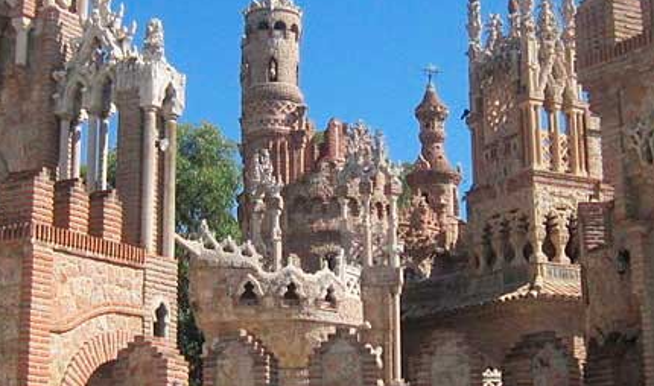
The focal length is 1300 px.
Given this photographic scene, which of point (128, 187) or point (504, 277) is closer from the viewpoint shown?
point (128, 187)

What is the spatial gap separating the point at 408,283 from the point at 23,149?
59.9ft

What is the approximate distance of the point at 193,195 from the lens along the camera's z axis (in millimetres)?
47413

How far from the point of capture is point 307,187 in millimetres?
40008

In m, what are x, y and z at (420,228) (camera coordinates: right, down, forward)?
(3.02, 1.16, 42.26)

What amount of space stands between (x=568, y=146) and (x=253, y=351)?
22974mm

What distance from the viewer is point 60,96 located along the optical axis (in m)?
19.3

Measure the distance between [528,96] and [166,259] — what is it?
65.8 feet

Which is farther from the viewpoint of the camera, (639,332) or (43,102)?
(43,102)

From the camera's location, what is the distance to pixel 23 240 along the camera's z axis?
15449 millimetres

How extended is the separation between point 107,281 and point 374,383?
4.03m

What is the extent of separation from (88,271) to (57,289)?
733 millimetres

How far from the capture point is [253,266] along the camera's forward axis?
18.9m

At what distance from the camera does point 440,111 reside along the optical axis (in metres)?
47.1

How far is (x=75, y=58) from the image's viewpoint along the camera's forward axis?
1953cm

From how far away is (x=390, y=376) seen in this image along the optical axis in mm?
27058

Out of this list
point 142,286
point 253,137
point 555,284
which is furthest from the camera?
point 253,137

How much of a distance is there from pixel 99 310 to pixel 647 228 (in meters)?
6.89

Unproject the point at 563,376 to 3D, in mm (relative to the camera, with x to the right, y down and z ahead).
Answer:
(2825, 2194, 15657)

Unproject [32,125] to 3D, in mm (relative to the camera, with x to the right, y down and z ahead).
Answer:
(-4483, -1030, 19650)

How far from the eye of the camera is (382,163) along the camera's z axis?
38.2 metres

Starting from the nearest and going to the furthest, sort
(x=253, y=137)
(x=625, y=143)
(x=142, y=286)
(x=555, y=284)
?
1. (x=625, y=143)
2. (x=142, y=286)
3. (x=555, y=284)
4. (x=253, y=137)

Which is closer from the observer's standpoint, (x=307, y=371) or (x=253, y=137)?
(x=307, y=371)
